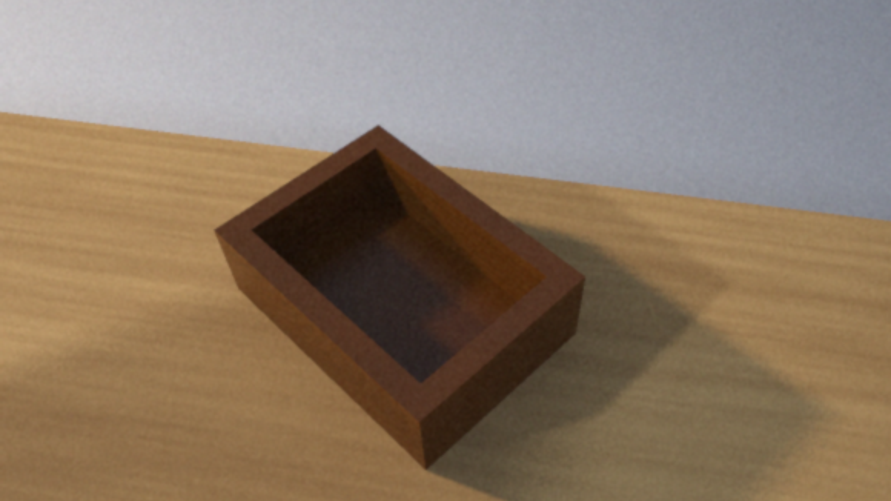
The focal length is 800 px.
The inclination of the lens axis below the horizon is 51°.
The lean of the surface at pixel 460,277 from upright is 90°.
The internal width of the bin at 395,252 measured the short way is 5.1 cm.
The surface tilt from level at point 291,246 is 89°.
